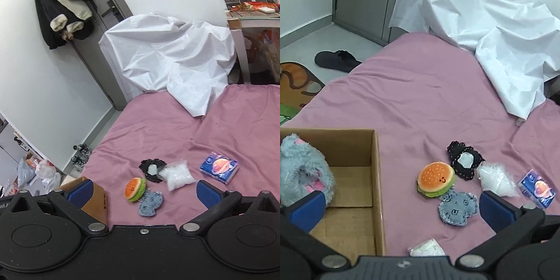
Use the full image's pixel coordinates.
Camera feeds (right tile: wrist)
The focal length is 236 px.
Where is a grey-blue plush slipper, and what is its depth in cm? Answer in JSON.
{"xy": [301, 172], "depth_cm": 27.2}
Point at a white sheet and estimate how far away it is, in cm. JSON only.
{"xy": [485, 20], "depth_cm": 66.9}
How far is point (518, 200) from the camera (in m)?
0.367
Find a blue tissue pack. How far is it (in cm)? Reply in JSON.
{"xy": [536, 189], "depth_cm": 37.0}
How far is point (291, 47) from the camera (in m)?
1.274
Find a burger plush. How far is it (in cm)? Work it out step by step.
Pixel: (436, 178)
Endpoints: (421, 193), (450, 165)
Apparent size = √((450 - 421)² + (193 - 165)²) = 40 px
Real size ≈ 6.2 cm
Distance from the camera = focal length · real size / apparent size = 236 · 6.2 / 40 = 36.6 cm
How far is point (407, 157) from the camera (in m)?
0.395
